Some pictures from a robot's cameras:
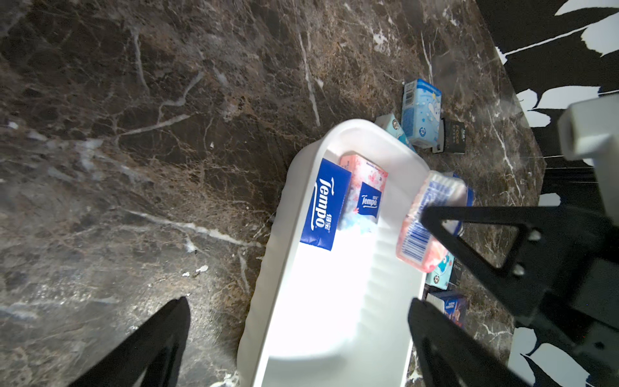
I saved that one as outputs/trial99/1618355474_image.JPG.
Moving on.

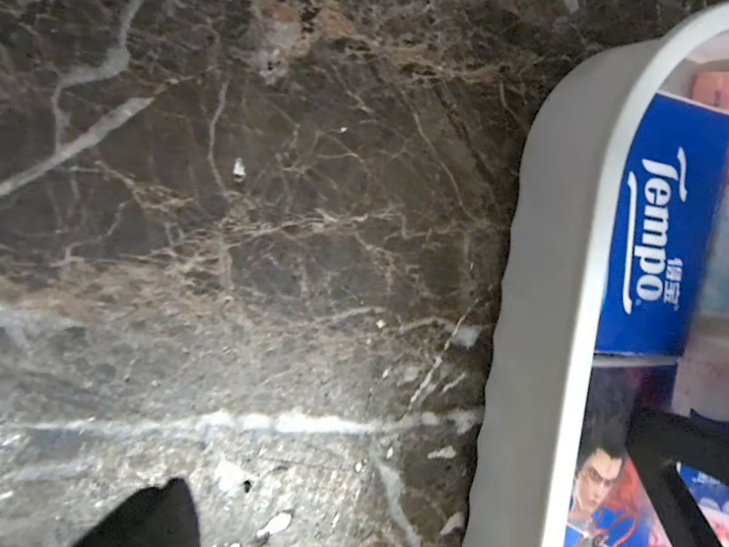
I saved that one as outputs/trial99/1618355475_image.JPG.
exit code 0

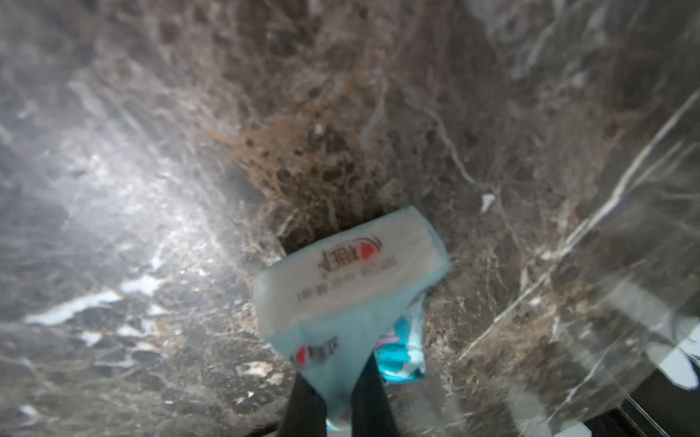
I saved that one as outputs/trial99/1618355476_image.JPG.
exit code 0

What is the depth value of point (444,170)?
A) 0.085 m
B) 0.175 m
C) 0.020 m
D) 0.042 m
A
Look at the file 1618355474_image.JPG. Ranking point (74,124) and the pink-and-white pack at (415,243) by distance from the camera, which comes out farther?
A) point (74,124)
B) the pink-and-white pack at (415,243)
B
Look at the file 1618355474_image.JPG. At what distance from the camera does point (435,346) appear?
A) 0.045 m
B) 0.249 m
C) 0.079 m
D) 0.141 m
C
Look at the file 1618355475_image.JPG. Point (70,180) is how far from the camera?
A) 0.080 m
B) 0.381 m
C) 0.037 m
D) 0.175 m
D
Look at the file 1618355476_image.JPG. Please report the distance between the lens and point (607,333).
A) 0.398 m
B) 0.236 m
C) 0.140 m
B
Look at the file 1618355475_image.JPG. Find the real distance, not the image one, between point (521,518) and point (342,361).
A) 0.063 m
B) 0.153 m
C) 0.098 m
A
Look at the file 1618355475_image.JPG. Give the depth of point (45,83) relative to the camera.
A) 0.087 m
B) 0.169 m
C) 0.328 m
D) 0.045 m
B
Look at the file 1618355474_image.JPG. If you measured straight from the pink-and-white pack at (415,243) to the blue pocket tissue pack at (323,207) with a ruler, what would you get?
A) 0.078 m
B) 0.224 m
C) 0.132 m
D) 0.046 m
A
